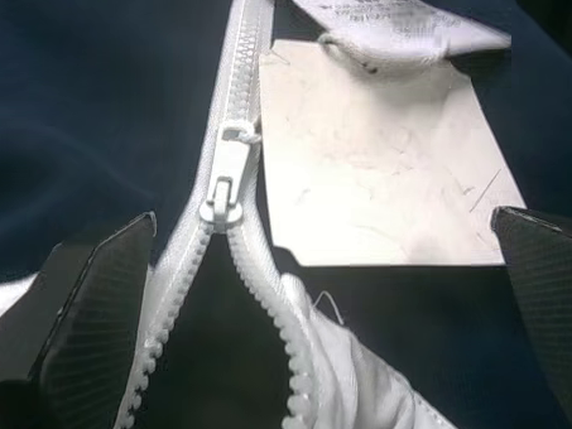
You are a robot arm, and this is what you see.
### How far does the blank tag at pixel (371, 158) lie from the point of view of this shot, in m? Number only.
0.145

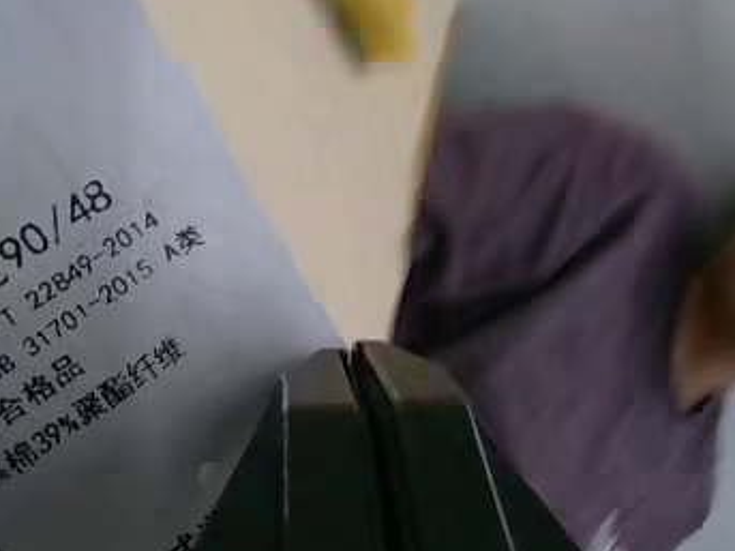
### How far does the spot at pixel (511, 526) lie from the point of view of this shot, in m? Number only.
0.068

